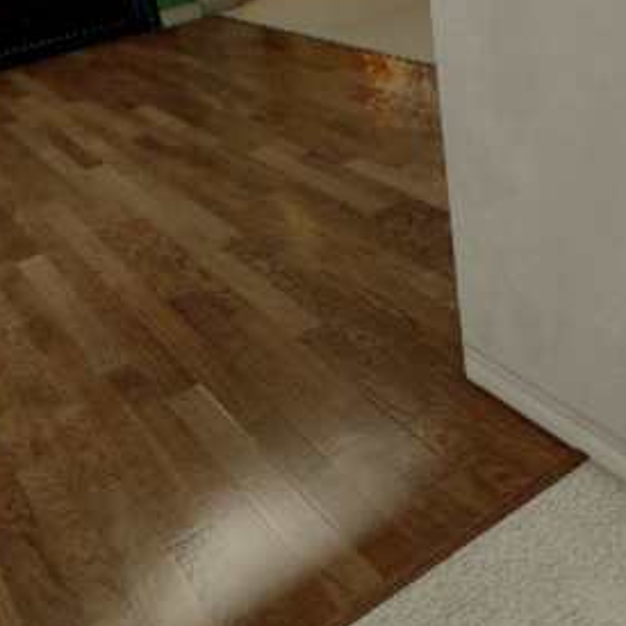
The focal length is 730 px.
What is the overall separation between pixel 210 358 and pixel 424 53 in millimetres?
2255

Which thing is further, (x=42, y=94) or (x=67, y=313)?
(x=42, y=94)

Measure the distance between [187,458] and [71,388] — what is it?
0.41m

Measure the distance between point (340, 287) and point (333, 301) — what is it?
0.06 metres

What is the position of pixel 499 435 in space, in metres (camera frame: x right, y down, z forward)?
(0.32, 0.21, 1.21)

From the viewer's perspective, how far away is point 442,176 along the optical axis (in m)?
2.19

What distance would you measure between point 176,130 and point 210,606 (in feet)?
7.54

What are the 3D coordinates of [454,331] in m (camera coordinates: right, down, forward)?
(0.30, 0.04, 1.50)

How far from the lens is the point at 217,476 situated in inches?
50.2

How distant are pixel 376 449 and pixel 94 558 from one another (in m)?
0.49

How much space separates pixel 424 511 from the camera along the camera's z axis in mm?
1100

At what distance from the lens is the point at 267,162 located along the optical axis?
2.55 metres

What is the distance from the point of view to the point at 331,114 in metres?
2.86

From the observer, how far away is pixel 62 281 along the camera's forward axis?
2.07 m

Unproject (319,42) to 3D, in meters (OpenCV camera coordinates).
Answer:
(0.06, -1.30, 3.85)

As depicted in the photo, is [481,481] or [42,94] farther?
[42,94]

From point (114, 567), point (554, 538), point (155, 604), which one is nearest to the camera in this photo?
point (554, 538)

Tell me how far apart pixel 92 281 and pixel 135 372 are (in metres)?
0.51

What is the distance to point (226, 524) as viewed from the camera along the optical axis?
3.84 ft

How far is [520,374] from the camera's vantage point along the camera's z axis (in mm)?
1202

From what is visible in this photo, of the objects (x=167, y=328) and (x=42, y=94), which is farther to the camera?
(x=42, y=94)

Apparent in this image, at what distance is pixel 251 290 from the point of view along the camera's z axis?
1.83 meters

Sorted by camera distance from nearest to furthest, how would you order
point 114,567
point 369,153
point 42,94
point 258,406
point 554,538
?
point 554,538
point 114,567
point 258,406
point 369,153
point 42,94
